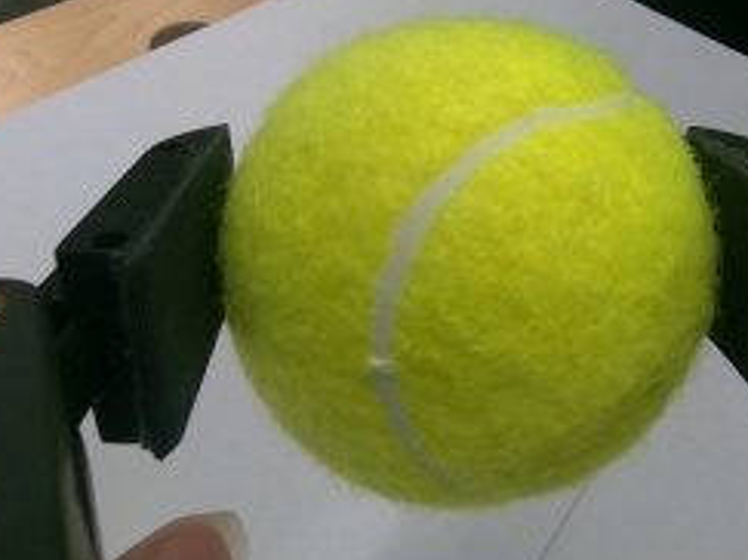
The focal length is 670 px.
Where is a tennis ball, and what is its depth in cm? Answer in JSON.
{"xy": [469, 253], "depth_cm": 7.5}
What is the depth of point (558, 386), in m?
0.079
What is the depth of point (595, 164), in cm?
8.0
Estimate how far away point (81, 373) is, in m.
0.077
